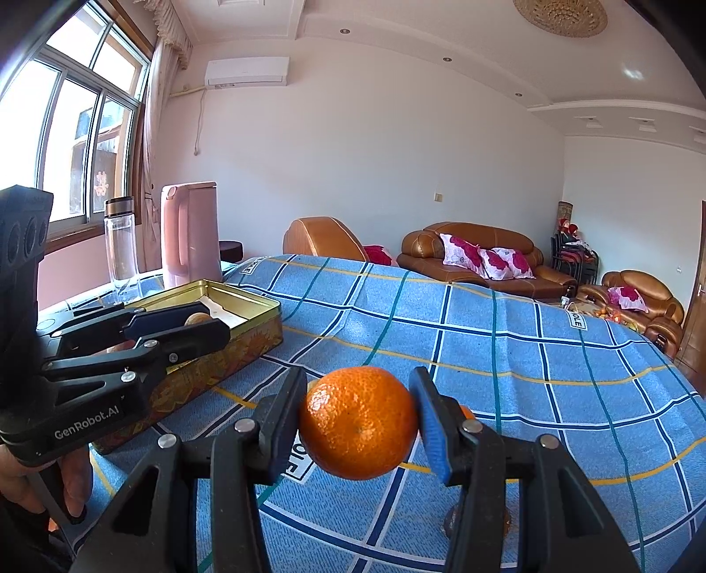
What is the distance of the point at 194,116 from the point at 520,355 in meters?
2.915

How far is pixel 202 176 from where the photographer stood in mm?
2034

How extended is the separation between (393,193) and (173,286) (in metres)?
2.531

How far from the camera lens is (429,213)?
109.68 inches

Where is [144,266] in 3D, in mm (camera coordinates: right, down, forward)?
(-1837, -326, 1808)

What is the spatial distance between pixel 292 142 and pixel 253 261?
2186 millimetres

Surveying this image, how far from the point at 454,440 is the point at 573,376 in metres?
0.327

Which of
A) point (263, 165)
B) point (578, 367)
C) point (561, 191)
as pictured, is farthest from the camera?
point (561, 191)

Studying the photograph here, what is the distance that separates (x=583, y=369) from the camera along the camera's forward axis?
26.8cm

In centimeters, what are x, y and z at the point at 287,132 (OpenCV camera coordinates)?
(-64.7, -159.9, 211.4)

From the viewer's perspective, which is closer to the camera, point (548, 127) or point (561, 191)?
point (548, 127)

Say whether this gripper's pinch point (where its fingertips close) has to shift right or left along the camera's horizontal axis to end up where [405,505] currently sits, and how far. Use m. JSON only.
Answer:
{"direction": "right", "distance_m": 0.033}

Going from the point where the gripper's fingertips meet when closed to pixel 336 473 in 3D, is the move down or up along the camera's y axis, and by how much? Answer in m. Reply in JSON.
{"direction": "down", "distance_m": 0.026}

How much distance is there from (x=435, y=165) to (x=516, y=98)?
6.110 ft

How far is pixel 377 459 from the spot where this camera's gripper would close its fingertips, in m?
0.049

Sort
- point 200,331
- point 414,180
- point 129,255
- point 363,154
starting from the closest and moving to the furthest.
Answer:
1. point 200,331
2. point 129,255
3. point 363,154
4. point 414,180

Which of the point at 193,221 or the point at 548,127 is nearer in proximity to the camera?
the point at 193,221

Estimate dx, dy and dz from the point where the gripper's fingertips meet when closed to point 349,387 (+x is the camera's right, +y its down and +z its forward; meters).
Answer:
(-0.004, -0.006, -0.034)

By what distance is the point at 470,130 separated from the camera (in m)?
2.536

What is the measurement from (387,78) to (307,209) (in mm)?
1706

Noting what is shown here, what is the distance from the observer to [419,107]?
2.312 m

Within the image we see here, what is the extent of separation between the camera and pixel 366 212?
2.617 metres

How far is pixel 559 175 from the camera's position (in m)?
3.092

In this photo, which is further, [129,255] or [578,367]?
[129,255]

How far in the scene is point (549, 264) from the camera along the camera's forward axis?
3411 mm

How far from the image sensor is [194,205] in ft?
1.384

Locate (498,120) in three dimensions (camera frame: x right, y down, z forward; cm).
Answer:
(185.4, -238.8, 255.7)
